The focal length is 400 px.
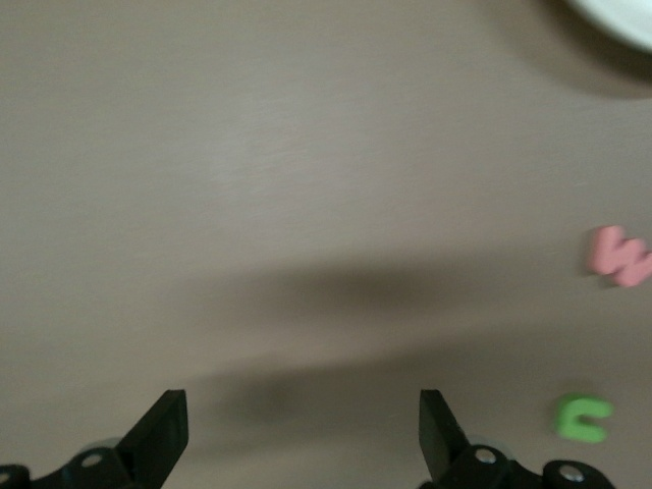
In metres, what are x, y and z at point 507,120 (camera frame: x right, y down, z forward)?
(0.094, -0.067, 0.206)

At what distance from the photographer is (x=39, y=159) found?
206 mm

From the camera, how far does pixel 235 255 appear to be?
21.1 centimetres

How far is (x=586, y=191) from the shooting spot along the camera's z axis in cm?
20.9

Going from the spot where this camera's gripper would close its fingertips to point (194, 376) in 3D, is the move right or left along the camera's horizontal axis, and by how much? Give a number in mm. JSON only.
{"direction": "left", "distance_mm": 64}

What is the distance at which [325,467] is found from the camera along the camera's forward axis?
22.1 cm

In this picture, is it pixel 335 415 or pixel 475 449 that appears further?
pixel 335 415

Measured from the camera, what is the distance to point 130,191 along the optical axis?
0.682ft

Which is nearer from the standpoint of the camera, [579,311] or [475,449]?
[475,449]

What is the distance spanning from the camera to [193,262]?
21.1cm

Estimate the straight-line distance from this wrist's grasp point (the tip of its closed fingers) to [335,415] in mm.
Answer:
63

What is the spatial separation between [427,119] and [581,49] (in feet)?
0.29

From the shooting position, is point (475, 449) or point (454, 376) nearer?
point (475, 449)

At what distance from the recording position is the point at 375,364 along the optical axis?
0.22 meters

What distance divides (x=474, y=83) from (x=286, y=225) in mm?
123

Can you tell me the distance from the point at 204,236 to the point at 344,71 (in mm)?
113

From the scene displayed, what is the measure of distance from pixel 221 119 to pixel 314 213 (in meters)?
0.07

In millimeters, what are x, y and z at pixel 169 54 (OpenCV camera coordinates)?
(-82, -101, 202)

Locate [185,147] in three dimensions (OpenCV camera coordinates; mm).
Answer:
(-75, -53, 206)

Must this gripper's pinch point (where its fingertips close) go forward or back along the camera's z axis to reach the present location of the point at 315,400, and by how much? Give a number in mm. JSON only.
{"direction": "forward", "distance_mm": 53}

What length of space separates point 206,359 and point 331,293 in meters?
0.08

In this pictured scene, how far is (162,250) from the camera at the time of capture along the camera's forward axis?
0.690ft

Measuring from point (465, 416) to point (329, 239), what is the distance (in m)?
0.12

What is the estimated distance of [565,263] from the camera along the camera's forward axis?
0.21 m

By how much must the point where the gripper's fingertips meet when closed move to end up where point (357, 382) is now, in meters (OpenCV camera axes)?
(0.026, 0.011, 0.053)
